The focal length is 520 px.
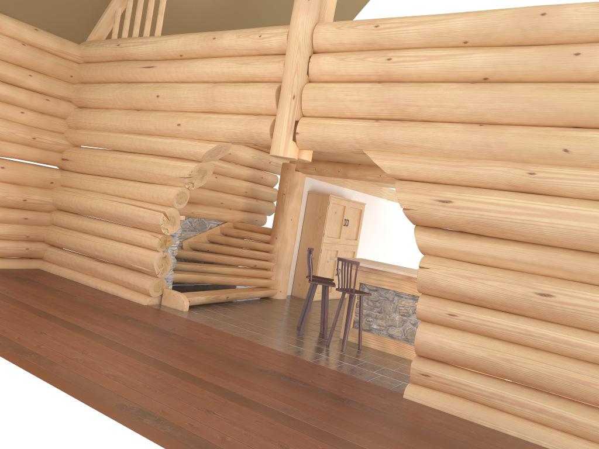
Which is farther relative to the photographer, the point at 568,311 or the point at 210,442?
the point at 568,311

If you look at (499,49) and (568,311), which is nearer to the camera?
(568,311)

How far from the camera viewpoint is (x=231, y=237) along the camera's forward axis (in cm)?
1135

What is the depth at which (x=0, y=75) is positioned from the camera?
29.1 feet

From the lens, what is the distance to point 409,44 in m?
6.38

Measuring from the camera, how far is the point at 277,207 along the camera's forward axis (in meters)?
11.2

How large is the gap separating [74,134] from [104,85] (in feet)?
3.80

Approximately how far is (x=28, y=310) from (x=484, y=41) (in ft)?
21.7

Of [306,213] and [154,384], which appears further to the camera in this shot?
[306,213]

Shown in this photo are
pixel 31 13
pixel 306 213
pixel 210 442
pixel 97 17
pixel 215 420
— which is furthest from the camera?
pixel 306 213

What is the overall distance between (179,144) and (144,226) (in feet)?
4.87

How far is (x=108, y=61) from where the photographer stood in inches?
382

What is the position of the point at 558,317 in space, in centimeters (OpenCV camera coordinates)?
(259, 93, 517)

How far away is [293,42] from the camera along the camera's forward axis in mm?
7068

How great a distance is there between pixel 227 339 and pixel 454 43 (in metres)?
4.75

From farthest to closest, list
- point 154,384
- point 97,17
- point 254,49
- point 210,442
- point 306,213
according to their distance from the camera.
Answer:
point 306,213
point 97,17
point 254,49
point 154,384
point 210,442

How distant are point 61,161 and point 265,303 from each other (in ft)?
15.9

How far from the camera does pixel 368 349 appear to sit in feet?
25.7

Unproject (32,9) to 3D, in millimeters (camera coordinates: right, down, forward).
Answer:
(-4645, -3750, 9024)

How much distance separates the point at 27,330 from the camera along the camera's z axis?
6.05m

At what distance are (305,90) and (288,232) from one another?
4.58 meters

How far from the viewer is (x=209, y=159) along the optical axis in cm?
814

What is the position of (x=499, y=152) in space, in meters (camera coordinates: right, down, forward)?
(2.17, -0.77, 5.61)
